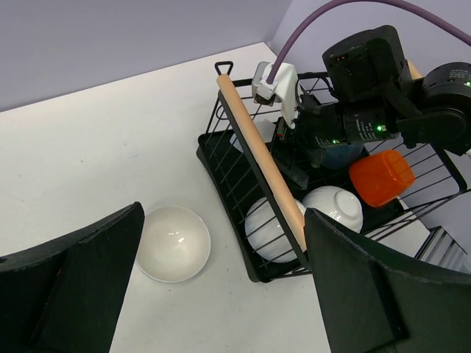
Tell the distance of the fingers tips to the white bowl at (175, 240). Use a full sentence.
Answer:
The white bowl at (175, 240) is located 34.5 cm from the end effector's fingertips.
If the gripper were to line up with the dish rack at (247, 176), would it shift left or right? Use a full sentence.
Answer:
Compared with the jaws, the dish rack is off to the right.
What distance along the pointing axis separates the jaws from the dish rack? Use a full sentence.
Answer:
The forward distance from the fingertips along the gripper's pointing direction to the dish rack is 28.6 cm.
